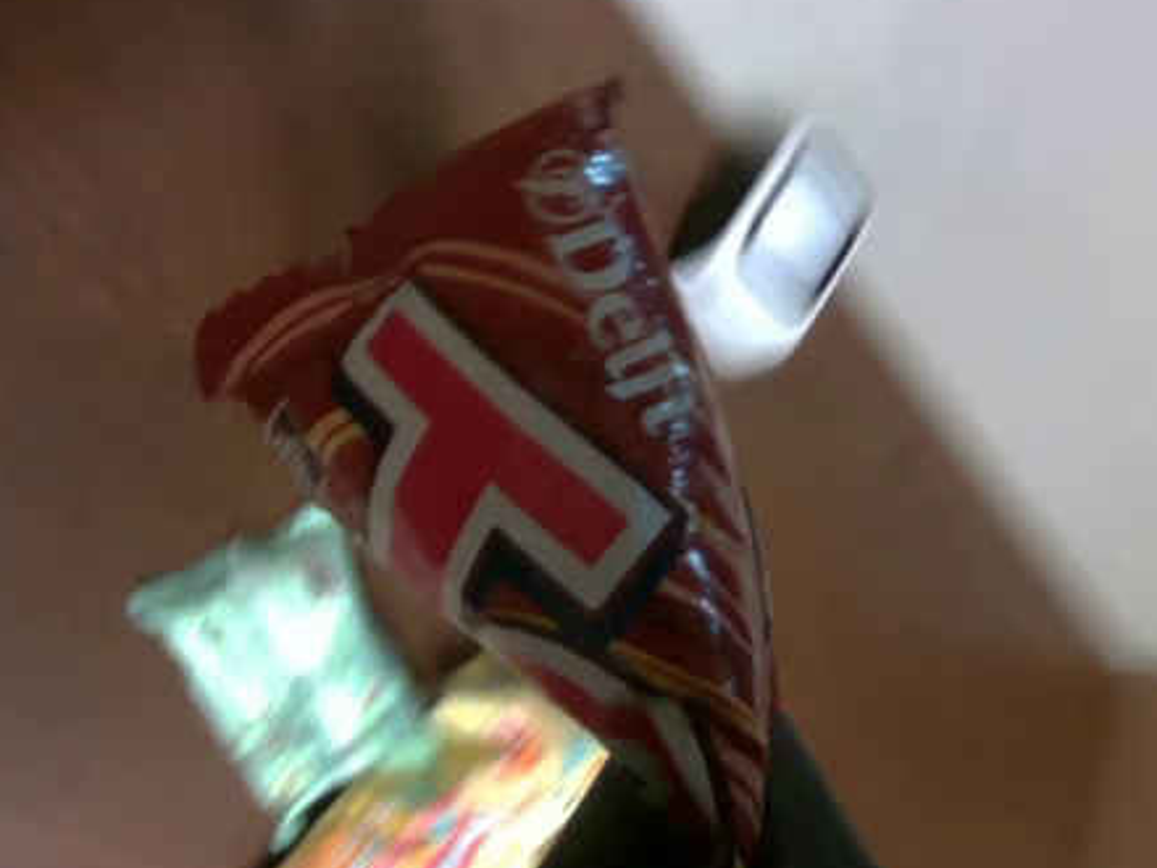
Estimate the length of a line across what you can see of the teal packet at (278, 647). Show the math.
Actual span ≈ 11.3 cm
Edge pixels: (223, 551), (353, 777)
Span in pixels = √((353 - 223)² + (777 - 551)²) = 261 px
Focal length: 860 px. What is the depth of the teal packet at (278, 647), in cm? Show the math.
Depth = focal length × actual span / span in pixels = 860 × 11.3 / 261 = 37.2 cm
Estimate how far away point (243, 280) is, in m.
0.362
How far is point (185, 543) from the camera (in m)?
0.342
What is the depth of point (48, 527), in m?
0.312
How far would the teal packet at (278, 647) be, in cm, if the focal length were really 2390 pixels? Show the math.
Depth = focal length × actual span / span in pixels = 2390 × 11.3 / 261 = 103.5 cm
